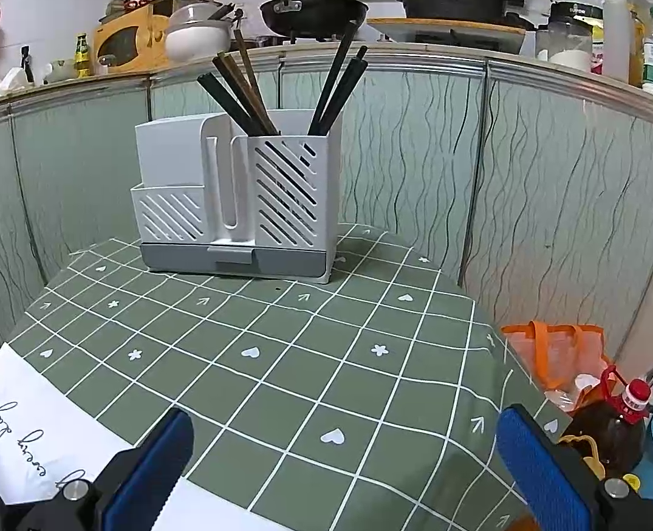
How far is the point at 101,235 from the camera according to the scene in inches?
35.78

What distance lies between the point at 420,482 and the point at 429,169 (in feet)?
2.123

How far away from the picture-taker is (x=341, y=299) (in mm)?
389

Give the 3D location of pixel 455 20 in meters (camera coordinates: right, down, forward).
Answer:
(0.297, -0.600, 0.721)

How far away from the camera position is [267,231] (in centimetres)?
40.0

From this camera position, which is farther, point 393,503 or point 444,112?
point 444,112

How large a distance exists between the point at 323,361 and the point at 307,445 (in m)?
0.086

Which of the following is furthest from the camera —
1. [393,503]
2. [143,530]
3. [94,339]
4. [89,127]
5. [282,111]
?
[89,127]

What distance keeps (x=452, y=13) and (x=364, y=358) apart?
0.893 meters

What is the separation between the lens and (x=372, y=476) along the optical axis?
201mm

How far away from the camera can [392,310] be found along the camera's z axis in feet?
1.219

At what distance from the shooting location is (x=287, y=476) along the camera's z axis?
0.661ft

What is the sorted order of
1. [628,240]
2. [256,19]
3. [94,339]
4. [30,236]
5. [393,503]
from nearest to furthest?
[393,503], [94,339], [628,240], [30,236], [256,19]

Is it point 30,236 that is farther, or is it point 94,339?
point 30,236

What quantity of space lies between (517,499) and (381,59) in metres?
0.760

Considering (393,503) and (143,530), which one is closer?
(143,530)

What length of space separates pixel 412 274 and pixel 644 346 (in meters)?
0.602

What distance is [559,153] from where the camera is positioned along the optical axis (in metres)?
0.592

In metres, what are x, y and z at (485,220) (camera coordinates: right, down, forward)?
(0.321, -0.098, 0.711)

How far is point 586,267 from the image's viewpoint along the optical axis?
2.122 feet

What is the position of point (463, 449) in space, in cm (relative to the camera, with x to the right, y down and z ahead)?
(9.5, 12.6, 22.3)

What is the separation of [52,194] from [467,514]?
1.011m

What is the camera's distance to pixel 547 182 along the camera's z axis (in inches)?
24.61
